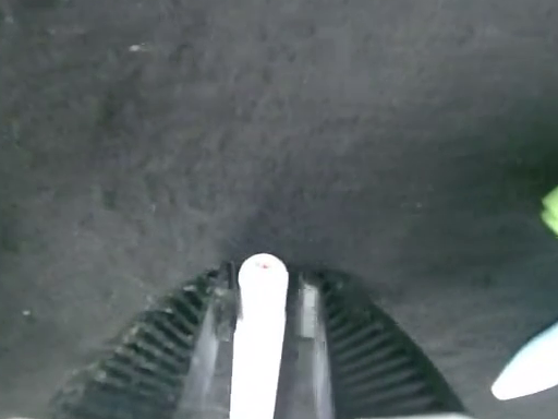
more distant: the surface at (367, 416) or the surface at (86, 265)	The surface at (86, 265)
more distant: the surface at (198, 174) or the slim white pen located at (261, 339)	The slim white pen located at (261, 339)
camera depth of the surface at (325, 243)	11.4 centimeters
